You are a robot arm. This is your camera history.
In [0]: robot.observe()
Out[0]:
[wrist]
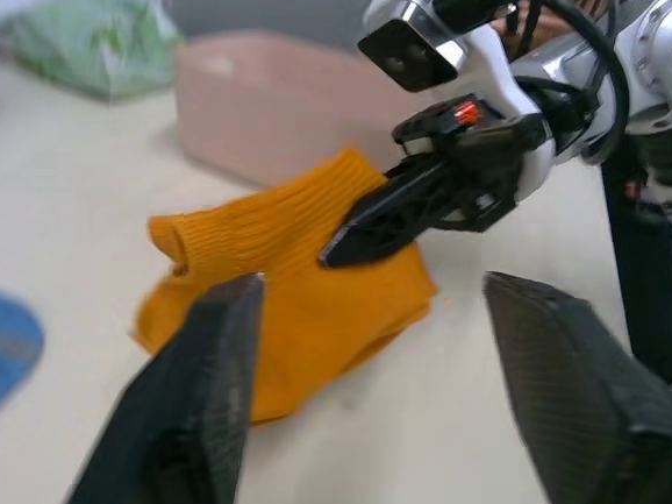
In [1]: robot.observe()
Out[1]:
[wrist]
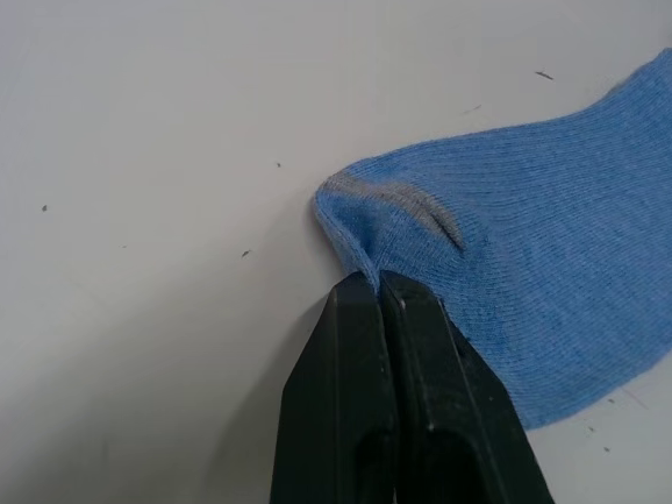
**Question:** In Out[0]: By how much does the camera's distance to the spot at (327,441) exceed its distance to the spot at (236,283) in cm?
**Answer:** 13.5 cm farther.

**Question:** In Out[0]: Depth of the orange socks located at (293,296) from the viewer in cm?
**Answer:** 18.7 cm or so.

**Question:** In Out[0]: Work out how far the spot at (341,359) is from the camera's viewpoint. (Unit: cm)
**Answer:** Roughly 19.5 cm from the viewpoint.

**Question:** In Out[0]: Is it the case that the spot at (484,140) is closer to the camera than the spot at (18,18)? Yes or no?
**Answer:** yes

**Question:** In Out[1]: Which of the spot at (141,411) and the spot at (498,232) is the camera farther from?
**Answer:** The spot at (498,232) is farther.

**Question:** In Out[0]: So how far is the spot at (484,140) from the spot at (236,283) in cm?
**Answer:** About 14.2 cm apart.

